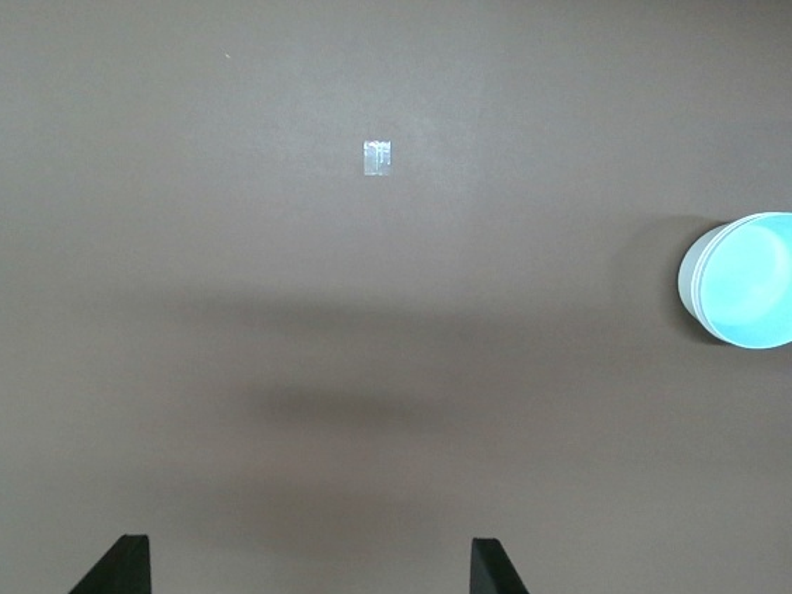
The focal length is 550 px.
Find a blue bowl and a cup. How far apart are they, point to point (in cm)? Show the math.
Blue bowl: at (749, 280), depth ≈ 50.4 cm
Cup: at (688, 285), depth ≈ 49.6 cm
Offset across the image ≈ 6.2 cm
Depth offset = 50.4 - 49.6 = 0.8 cm
Straight-line distance = √(offset across the image² + depth offset²) = √(6.2² + 0.8²) = 6.3 cm
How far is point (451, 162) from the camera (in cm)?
49.6
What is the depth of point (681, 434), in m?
0.553
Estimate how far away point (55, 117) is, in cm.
49.6
